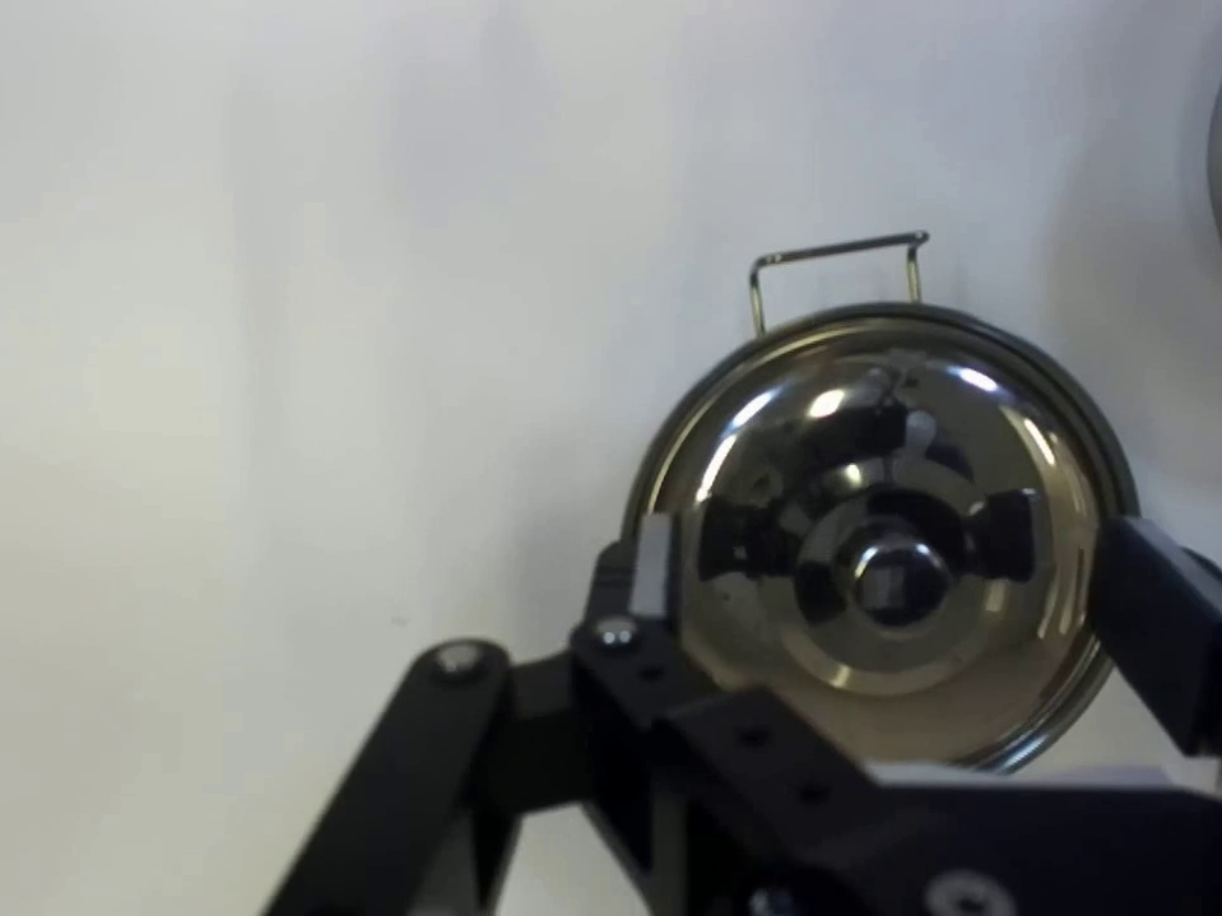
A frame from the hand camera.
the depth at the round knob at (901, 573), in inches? 6.6
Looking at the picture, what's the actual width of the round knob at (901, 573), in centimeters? 1.7
